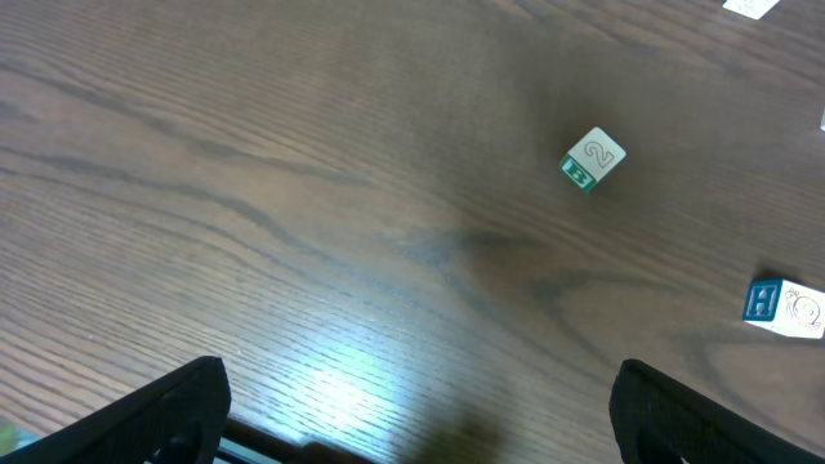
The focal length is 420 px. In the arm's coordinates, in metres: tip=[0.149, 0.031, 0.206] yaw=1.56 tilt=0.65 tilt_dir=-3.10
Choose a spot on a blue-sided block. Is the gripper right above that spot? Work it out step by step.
Blue-sided block: at (763, 294)
Where the gripper would land: (425, 334)
Error right in the image ≈ 0.235 m
Error up in the image ≈ 0.029 m
Image right, in the arm's axes = (cos(yaw), sin(yaw)) = (cos(1.56), sin(1.56)) = (0.011, 1.000)
Image up, in the arm's axes = (-sin(yaw), cos(yaw)) = (-1.000, 0.011)
Move = error right * image right + error up * image up = 0.235 * (0.011, 1.000) + 0.029 * (-1.000, 0.011) = (-0.026, 0.235) m
Target = tip + move = (0.149, 0.031) + (-0.026, 0.235) = (0.123, 0.266) m
Length of the move = sqrt((-0.026)^2 + 0.235^2) = 0.236 m
Lined up (within 0.02 m)? 0.236 >= 0.02, so no
